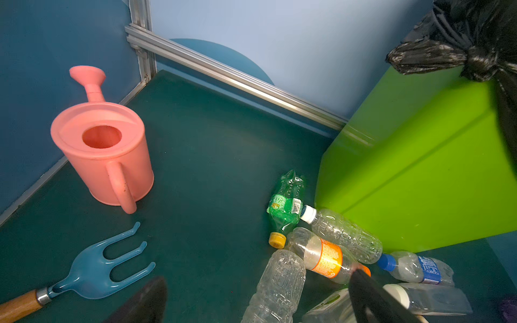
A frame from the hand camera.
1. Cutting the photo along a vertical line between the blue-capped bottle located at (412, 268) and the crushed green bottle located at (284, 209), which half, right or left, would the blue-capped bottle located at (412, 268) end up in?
right
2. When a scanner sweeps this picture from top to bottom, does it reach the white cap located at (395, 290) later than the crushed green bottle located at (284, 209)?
yes
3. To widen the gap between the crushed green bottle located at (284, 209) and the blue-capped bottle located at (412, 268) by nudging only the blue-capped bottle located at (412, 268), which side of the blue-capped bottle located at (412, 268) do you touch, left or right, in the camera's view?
left
